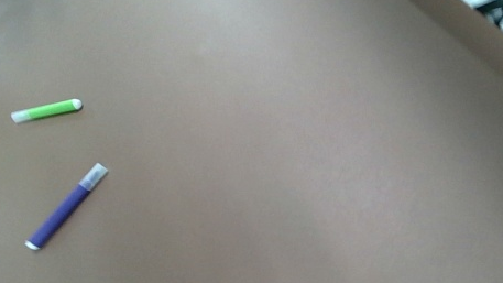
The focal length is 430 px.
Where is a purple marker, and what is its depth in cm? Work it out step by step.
Position in the image: (98, 173)
Edge pixels: (30, 248), (103, 167)
Apparent span = √((103 - 30)² + (248 - 167)²) = 109 px
True span ≈ 13.0 cm
Depth = focal length · true span / apparent span = 430 · 13.0 / 109 = 51.3 cm
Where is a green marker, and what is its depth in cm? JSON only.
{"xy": [74, 105], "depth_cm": 63.1}
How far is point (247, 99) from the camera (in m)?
0.524
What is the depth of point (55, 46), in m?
0.749
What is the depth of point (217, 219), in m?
0.456
